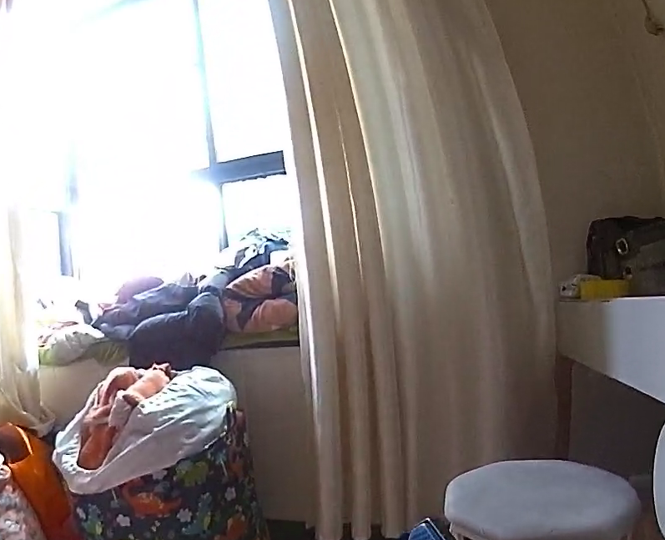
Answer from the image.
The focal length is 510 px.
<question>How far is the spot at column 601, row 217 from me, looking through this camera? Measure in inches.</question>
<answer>The depth is 51.3 inches.</answer>
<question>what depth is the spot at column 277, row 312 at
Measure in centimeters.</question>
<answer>Looks like 149.5 centimeters.</answer>
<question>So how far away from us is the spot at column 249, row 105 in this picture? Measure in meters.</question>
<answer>2.339 meters or so.</answer>
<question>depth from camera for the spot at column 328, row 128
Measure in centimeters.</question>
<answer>It's roughly 134.9 centimeters from the lens.</answer>
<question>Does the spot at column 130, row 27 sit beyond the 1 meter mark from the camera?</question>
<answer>Yes.</answer>
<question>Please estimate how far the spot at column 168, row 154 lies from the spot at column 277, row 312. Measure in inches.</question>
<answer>Around 52.4 inches, point to point.</answer>
